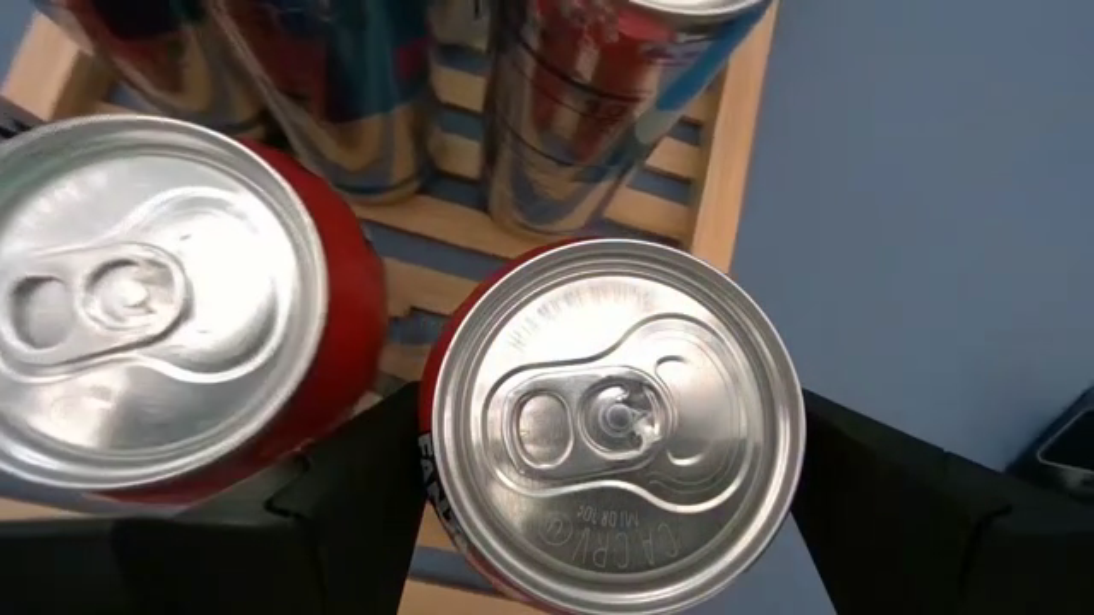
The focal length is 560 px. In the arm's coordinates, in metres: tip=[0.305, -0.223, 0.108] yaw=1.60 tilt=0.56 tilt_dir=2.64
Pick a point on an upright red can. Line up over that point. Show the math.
Upright red can: at (616, 429)
Spot straight below the gripper: (602, 409)
Error right in the picture ≈ -0.008 m (as if seen from straight overhead; perspective puts the point's pixel right of the landing spot)
Error up in the picture ≈ -0.002 m
Picture right, in the arm's axes = (cos(yaw), sin(yaw)) = (cos(1.60), sin(1.60)) = (-0.029, 1.000)
Picture up, in the arm's axes = (-sin(yaw), cos(yaw)) = (-1.000, -0.029)
Move = error right × picture right + error up × picture up = -0.008 × (-0.029, 1.000) + (-0.002) × (-1.000, -0.029) = (0.002, -0.008) m
Goal = tip + move = (0.305, -0.223) + (0.002, -0.008) = (0.307, -0.231) m
Distance to move = √(0.002² + (-0.008)²) = 0.008 m
Lined up before moving (within 0.02 m)? 0.008 < 0.02, so yes
